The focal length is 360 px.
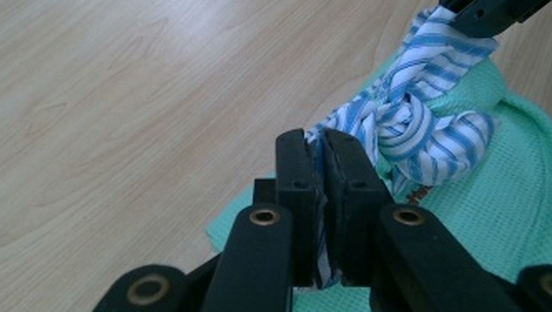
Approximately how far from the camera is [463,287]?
5.3 centimetres

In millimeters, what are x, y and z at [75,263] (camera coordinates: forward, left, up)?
(195, 107, -57)

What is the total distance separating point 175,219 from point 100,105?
0.340 feet

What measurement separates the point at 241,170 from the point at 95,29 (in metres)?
0.18

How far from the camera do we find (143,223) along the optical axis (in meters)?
0.20

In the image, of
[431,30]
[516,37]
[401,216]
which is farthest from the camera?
[516,37]

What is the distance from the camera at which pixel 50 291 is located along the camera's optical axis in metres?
0.19

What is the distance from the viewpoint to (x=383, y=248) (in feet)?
0.23

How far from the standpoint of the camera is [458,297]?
0.05 meters

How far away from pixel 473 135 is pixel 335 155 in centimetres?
8.9

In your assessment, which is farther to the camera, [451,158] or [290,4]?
[290,4]

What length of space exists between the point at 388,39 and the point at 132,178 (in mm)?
192

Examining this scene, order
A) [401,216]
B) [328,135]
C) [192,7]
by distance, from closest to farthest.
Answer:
[401,216], [328,135], [192,7]

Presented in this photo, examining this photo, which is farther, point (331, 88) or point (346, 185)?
point (331, 88)

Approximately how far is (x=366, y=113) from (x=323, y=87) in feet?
0.36

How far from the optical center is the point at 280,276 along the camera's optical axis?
0.06 meters

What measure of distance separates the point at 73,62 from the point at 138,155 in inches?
4.12

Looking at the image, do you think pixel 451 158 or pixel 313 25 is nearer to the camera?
pixel 451 158

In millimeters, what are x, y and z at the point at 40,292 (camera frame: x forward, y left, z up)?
(189, 122, -71)

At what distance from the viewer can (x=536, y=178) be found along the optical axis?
0.626ft

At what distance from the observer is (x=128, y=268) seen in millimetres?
191

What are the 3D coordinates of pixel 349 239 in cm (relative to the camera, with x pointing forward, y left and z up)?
(7.9, -1.6, -1.8)

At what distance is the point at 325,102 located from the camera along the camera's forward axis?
228 mm
